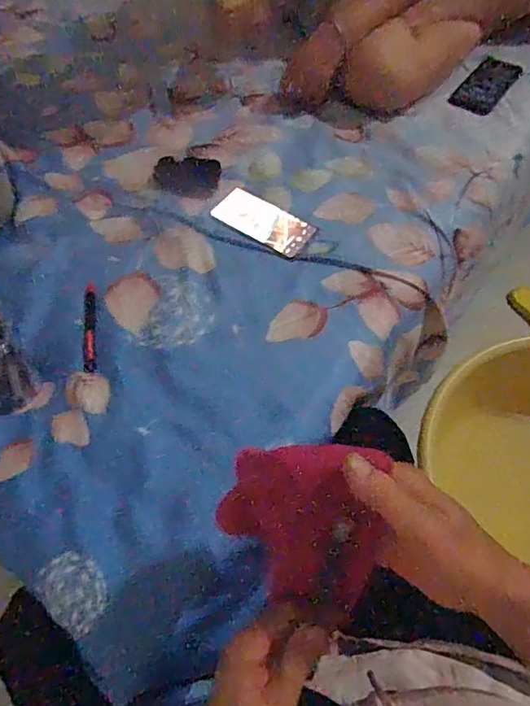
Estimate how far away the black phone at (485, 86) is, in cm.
92.6
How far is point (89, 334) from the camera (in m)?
0.684
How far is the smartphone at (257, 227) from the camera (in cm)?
78.1
